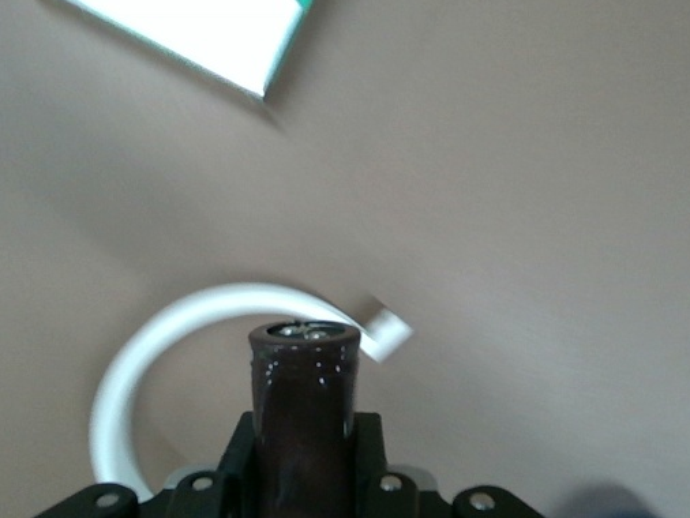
Q: Can you estimate how far the spot at (304, 439) is from the spot at (640, 405)? Give it in centimetres. Tell me briefly.
A: It comes to 27.4 cm.
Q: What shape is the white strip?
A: It is a curved arc, like part of a ring.
Q: How far away from the viewer does the spot at (304, 439) sit? Give it in centimetres. Tell me briefly.
A: Looks like 13.0 cm.
Q: Give me the depth of the spot at (567, 82). Give it in centimetres. Tell me briefly.
A: 28.9 cm from the camera.
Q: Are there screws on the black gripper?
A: Yes, silver screws are visible on it.
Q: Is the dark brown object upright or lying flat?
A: It appears upright in the photo.
Q: Is the spot at (668, 410) at less than 10 cm from the camera?
A: no
